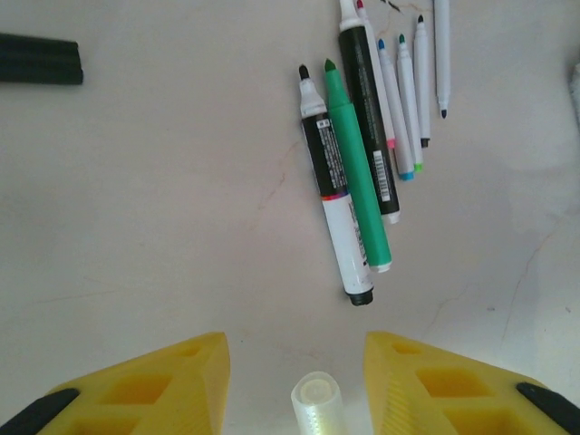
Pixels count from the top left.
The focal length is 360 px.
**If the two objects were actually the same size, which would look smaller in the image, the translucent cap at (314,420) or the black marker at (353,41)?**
The black marker.

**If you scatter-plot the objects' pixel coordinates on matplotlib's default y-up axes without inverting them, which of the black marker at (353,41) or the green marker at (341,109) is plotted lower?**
The black marker.

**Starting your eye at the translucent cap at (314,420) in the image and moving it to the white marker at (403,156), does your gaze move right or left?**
Right.

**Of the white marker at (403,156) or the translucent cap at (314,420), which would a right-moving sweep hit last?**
The white marker.

